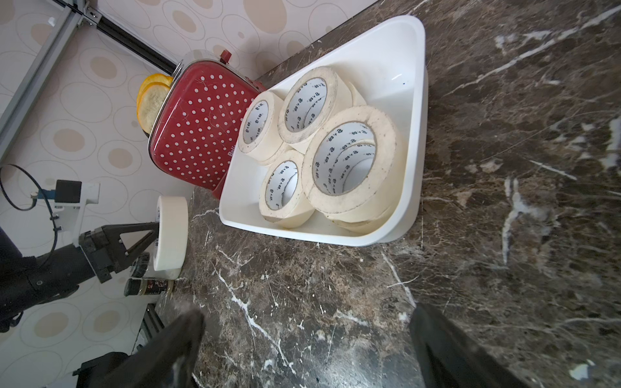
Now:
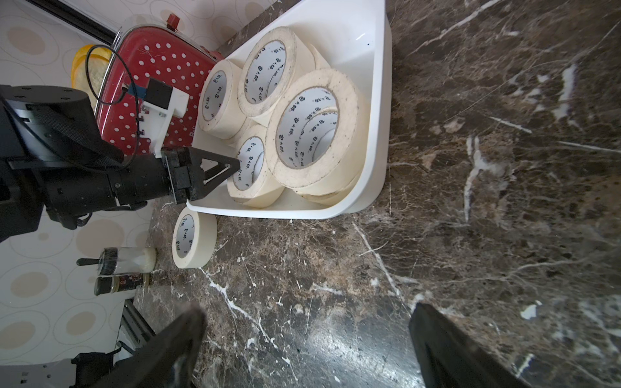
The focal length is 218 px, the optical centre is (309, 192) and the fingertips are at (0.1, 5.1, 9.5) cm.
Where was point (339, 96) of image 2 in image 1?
[377, 132]
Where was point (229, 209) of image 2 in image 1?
[258, 226]
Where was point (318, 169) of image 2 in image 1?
[354, 198]
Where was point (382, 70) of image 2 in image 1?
[420, 113]
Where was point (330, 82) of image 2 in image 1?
[368, 118]
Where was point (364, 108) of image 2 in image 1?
[402, 145]
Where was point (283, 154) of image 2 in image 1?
[318, 180]
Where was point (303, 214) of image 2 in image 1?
[331, 239]
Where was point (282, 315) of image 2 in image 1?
[303, 340]
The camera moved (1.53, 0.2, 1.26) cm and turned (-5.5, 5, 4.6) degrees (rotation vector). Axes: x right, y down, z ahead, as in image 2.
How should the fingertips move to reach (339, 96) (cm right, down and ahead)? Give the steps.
In image 1: (377, 132)
Lens distortion: small
Corrected for the turn = (377, 132) rotated by (5.5, -5, -4.6) degrees = (353, 106)
Disparity in x = 353 − 339 = 14 px
Pixels from centre = 353 − 309 = 44 px
Depth = (focal length × move right − pixels from centre × move ahead) / disparity = (218 × 1.53 − 44 × 1.26) / 14 = (333.54 − 55.44) / 14 = 278.1 / 14 = 19.9 cm
Right of the camera ≈ 2.8 cm
Down from the camera ≈ -8.2 cm
Offset = (right, down, depth) − fingertips = (2.8, -8.2, 19.9) − (0.1, 5.1, 9.5) = (2.7, -13.3, 10.4) cm
Between the fingers? no
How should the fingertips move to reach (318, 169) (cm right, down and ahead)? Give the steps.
In image 1: (354, 198)
Lens distortion: small
Corrected for the turn = (354, 198) rotated by (5.5, -5, -4.6) degrees = (334, 174)
Disparity in x = 334 − 318 = 16 px
Pixels from centre = 334 − 309 = 25 px
Depth = (focal length × move right − pixels from centre × move ahead) / disparity = (218 × 1.53 − 25 × 1.26) / 16 = (333.54 − 31.5) / 16 = 302.04 / 16 = 18.9 cm
Right of the camera ≈ 0.8 cm
Down from the camera ≈ -1.8 cm
Offset = (right, down, depth) − fingertips = (0.8, -1.8, 18.9) − (0.1, 5.1, 9.5) = (0.7, -6.9, 9.4) cm
Between the fingers? no
